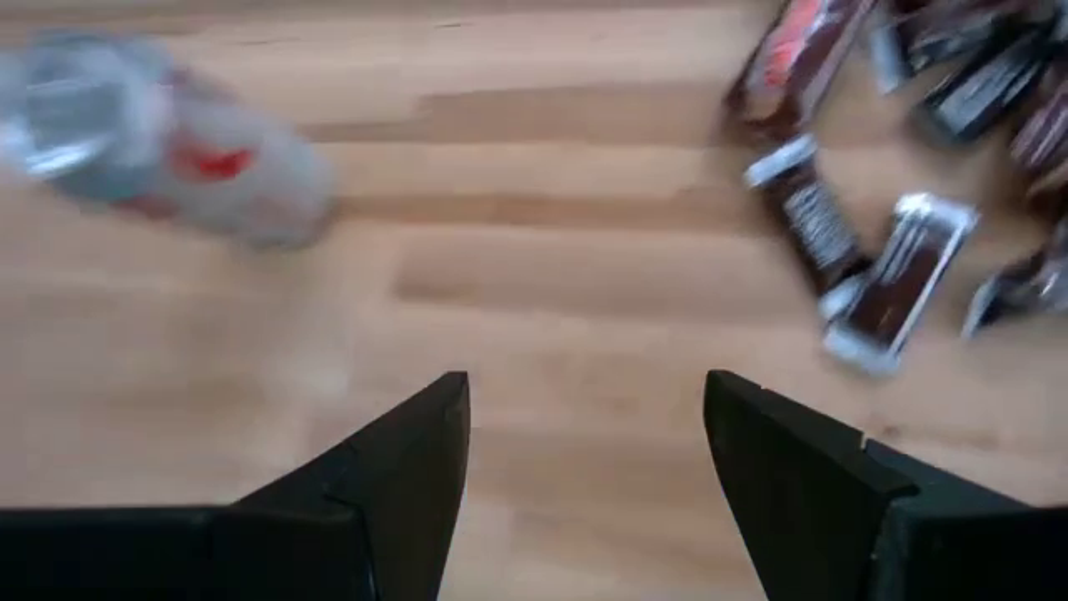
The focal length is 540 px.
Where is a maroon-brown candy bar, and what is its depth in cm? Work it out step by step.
Location: (780, 85)
Edge pixels: (762, 40), (831, 77)
Size in the image = √((831 − 762)² + (77 − 40)²) = 78 px
Physical size ≈ 3.5 cm
Depth = focal length × physical size / size in the image = 540 × 3.5 / 78 = 24.2 cm
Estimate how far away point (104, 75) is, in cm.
18.2
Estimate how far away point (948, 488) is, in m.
0.06
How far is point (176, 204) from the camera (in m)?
0.21
